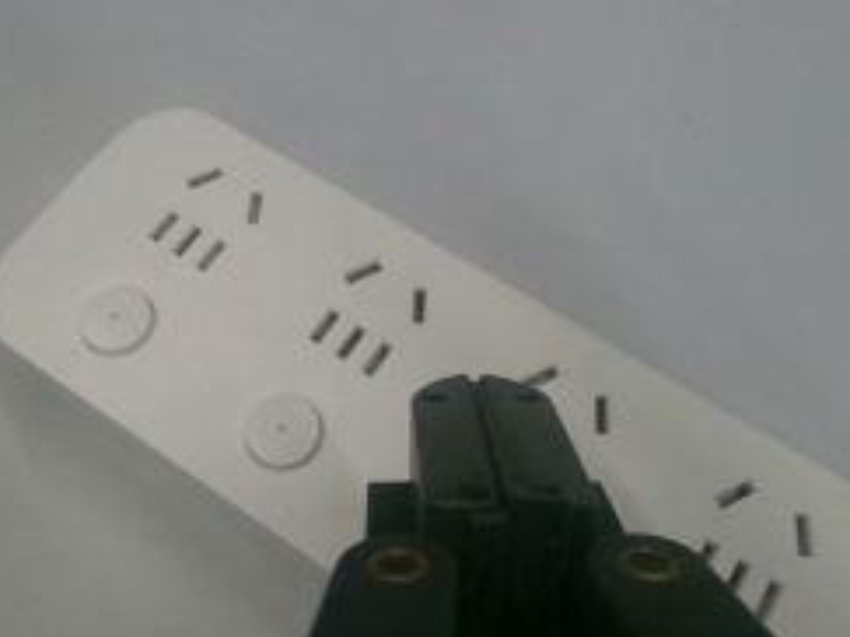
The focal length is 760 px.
If you read the image row by row starting at the top edge, which of the round button @ [285, 428] or the power strip @ [246, 313] comes up first?
The power strip
To turn away from the round button @ [285, 428], should the wrist camera pan right or left?
Right
